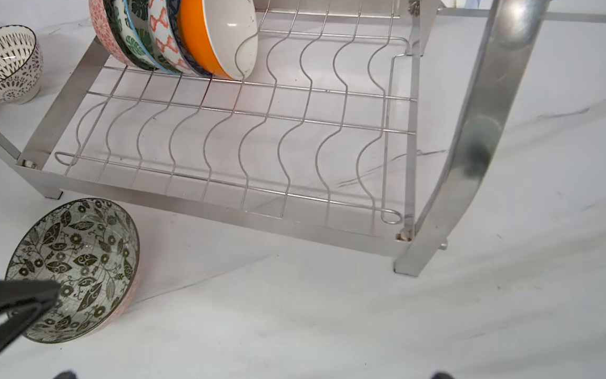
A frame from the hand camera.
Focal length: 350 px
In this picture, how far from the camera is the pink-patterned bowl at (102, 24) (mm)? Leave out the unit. 339
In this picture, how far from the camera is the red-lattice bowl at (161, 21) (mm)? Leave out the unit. 329
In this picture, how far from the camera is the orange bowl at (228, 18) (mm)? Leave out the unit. 396
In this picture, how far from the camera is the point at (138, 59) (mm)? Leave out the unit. 374
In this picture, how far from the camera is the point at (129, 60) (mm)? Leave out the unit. 364
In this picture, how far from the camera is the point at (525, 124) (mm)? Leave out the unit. 408
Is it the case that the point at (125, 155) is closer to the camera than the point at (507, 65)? No.
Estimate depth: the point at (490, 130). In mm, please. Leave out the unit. 199
